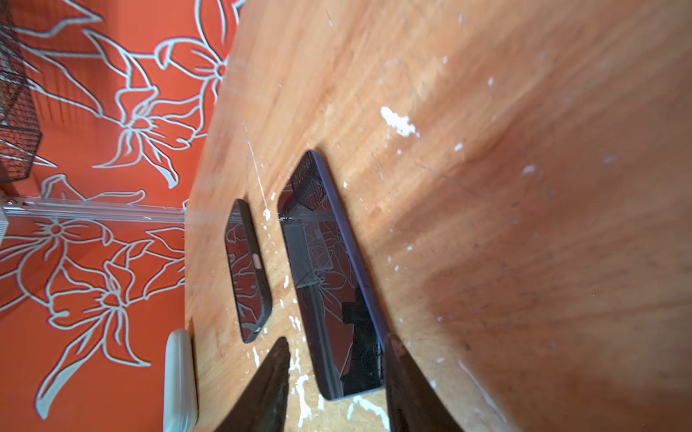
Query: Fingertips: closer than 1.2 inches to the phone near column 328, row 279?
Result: No.
